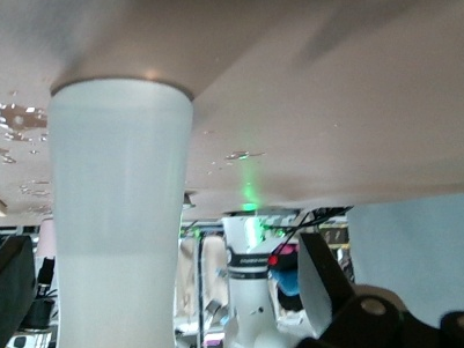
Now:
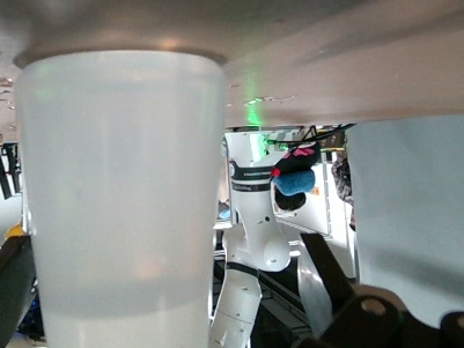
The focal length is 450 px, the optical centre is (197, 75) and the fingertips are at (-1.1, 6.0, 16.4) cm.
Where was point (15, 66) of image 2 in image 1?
[49, 93]
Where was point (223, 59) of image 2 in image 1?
[193, 94]
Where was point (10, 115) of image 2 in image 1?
[28, 164]
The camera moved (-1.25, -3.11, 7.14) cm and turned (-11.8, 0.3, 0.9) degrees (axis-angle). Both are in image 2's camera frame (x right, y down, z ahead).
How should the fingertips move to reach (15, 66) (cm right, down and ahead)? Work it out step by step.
In image 1: (49, 93)
Lens distortion: small
With the camera's turn undone = (49, 93) rotated by (11.8, -0.3, -0.9) degrees = (44, 2)
Parallax in y = 2 - 66 = -64 px
Pixels from centre = 2 - 75 = -73 px
Depth = (focal length * move down - pixels from centre * move ahead) / parallax = (450 * (-3.11) - (-73) * 7.14) / (-64) = (-1399.5 - (-521.22)) / (-64) = -878.28 / (-64) = 13.7 cm
Right of the camera = (x - centre x) * depth / focal length = (15 - 197) * 13.7 / 450 = -5.5 cm
Down from the camera = (y - centre y) * depth / focal length = (66 - 75) * 13.7 / 450 = -0.3 cm
Offset = (right, down, depth) - fingertips = (-5.5, -0.3, 13.7) - (-1.1, 6.0, 16.4) = (-4.4, -6.3, -2.7) cm
Between the fingers? no
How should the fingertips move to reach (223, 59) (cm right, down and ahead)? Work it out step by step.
In image 1: (193, 94)
Lens distortion: small
With the camera's turn undone = (193, 94) rotated by (11.8, -0.3, -0.9) degrees = (190, 1)
Parallax in y = 1 - 59 = -58 px
Pixels from centre = 1 - 75 = -74 px
Depth = (focal length * move down - pixels from centre * move ahead) / parallax = (450 * (-3.11) - (-74) * 7.14) / (-58) = (-1399.5 - (-528.36)) / (-58) = -871.14 / (-58) = 15.0 cm
Right of the camera = (x - centre x) * depth / focal length = (223 - 197) * 15.0 / 450 = 0.9 cm
Down from the camera = (y - centre y) * depth / focal length = (59 - 75) * 15.0 / 450 = -0.5 cm
Offset = (right, down, depth) - fingertips = (0.9, -0.5, 15.0) - (-1.1, 6.0, 16.4) = (2.0, -6.5, -1.4) cm
Between the fingers? no
